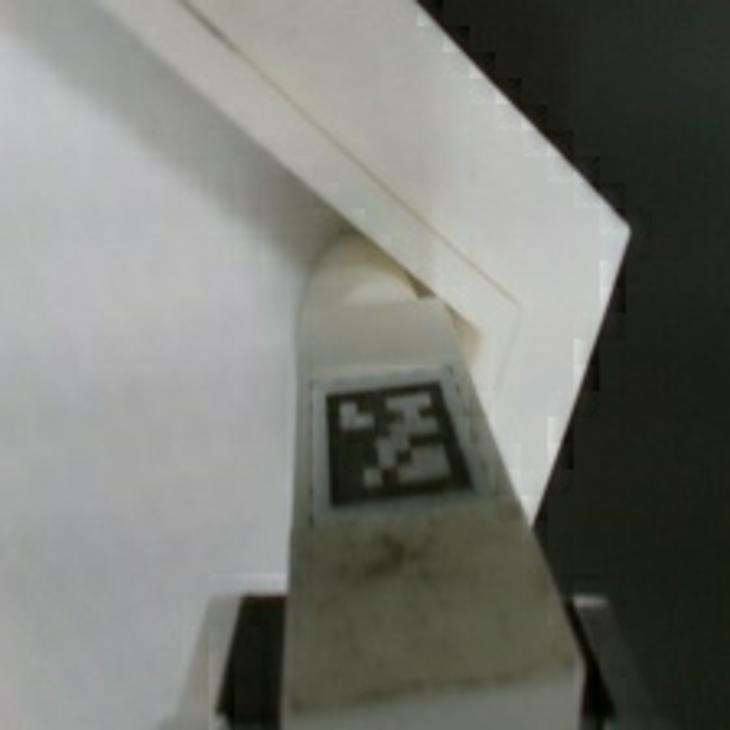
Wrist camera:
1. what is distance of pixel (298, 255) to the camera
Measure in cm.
~13.1 centimetres
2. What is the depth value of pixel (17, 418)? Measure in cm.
~12.6 centimetres
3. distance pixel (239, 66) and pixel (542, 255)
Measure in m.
~0.069 metres
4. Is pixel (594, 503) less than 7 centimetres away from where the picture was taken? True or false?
false
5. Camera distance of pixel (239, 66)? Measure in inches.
~3.8 inches
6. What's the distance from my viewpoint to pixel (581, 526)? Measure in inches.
~6.6 inches
